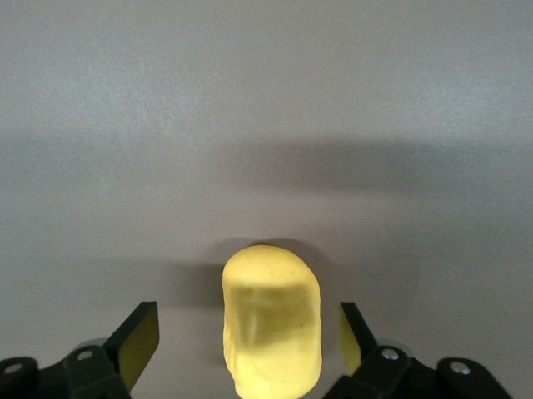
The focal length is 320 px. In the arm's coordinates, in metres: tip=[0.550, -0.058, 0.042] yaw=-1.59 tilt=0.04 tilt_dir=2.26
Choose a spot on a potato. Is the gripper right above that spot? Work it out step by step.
Potato: at (272, 328)
Going straight down, the gripper lands at: (248, 324)
Offset right in the picture ≈ 0.013 m
Offset up in the picture ≈ 0.002 m
Picture right, in the arm's axes = (cos(yaw), sin(yaw)) = (cos(-1.59), sin(-1.59)) = (-0.019, -1.000)
Picture up, in the arm's axes = (-sin(yaw), cos(yaw)) = (1.000, -0.019)
Move = offset right × picture right + offset up × picture up = 0.013 × (-0.019, -1.000) + 0.002 × (1.000, -0.019) = (0.002, -0.013) m
Goal = tip + move = (0.550, -0.058) + (0.002, -0.013) = (0.552, -0.071) m
Distance to move = √(0.002² + (-0.013)²) = 0.013 m
Lined up (within 0.02 m)? 0.013 < 0.02, so yes
